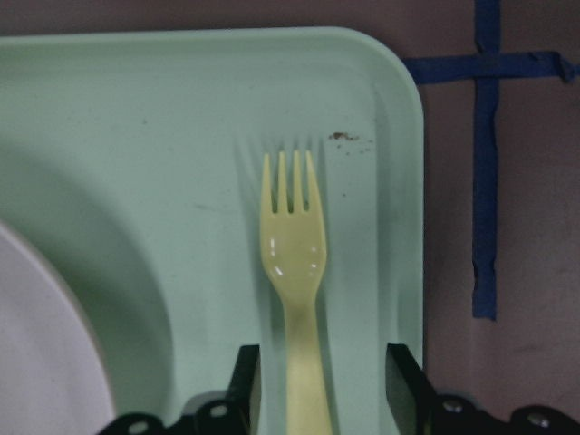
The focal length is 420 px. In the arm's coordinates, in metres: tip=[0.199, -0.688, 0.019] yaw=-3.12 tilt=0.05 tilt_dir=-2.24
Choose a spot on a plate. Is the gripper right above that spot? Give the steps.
Plate: at (138, 135)
Where the gripper would land: (321, 360)
Error right in the image ≈ -0.069 m
Error up in the image ≈ 0.092 m
Image right, in the arm's axes = (cos(yaw), sin(yaw)) = (cos(-3.12), sin(-3.12)) = (-1.000, -0.022)
Image up, in the arm's axes = (-sin(yaw), cos(yaw)) = (0.022, -1.000)
Move = error right · image right + error up · image up = -0.069 · (-1.000, -0.022) + 0.092 · (0.022, -1.000) = (0.071, -0.090) m
Target = tip + move = (0.199, -0.688) + (0.071, -0.090) = (0.270, -0.778) m
Distance to move = √(0.071² + (-0.090)²) = 0.115 m
Lined up (within 0.02 m)? 0.115 ≥ 0.02, so no
